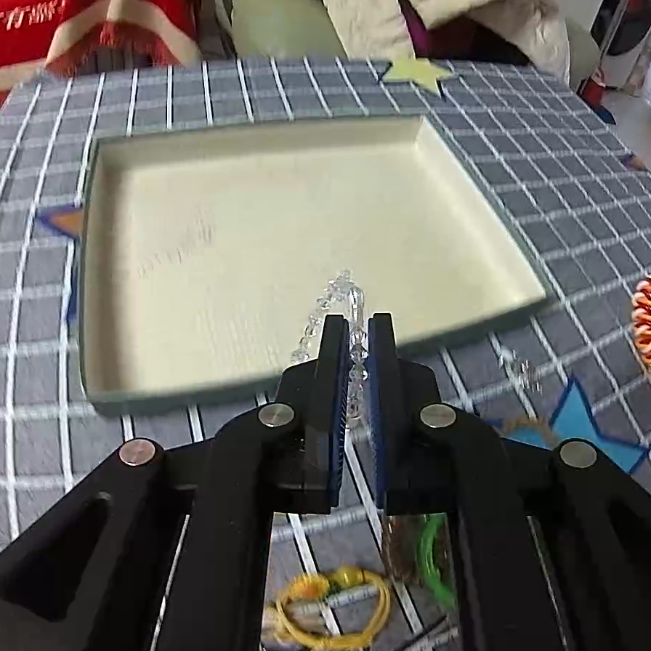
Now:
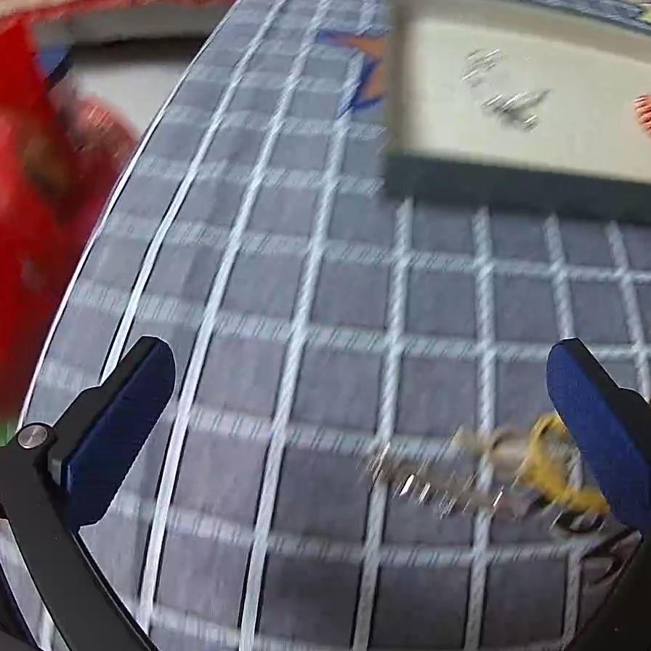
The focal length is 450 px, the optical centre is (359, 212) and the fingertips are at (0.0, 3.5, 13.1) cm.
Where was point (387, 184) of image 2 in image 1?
[100, 411]
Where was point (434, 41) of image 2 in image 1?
[143, 197]
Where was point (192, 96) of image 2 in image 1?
out of view
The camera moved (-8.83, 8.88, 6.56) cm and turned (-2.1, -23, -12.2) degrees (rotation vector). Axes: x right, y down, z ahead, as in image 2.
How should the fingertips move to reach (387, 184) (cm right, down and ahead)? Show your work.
In image 1: (100, 411)
Lens distortion: too large to triangulate
Depth by eye ~ 21.4 cm
Right of the camera = (x - centre x) * depth / focal length = (387 - 359) * 21.4 / 450 = 1.3 cm
Down from the camera = (y - centre y) * depth / focal length = (184 - 212) * 21.4 / 450 = -1.3 cm
Offset = (right, down, depth) - fingertips = (1.3, -1.3, 21.4) - (0.0, 3.5, 13.1) = (1.3, -4.8, 8.3) cm
Is that point where the fingertips would close? no
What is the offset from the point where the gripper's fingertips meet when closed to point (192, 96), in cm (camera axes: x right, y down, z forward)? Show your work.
In image 1: out of view, so can't triangulate
Depth by eye ~ 27.3 cm
Right of the camera ~ -11.0 cm
Down from the camera ~ -7.5 cm
Offset = (right, down, depth) - fingertips = (-11.0, -7.5, 27.3) - (0.0, 3.5, 13.1) = (-11.0, -11.0, 14.2) cm
Is that point where the fingertips would close? no
